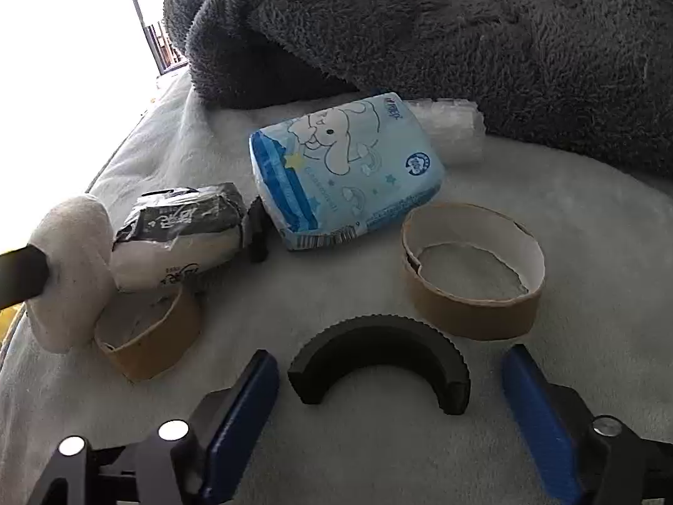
Operator: To avoid crossing, the arm entering from the image's left edge should take which object, the black wrapper or the blue tissue pack?
Robot: the black wrapper
Operator: If this photo is mirrored horizontally, which side of the black wrapper will the blue tissue pack be on, right or left?
Robot: left
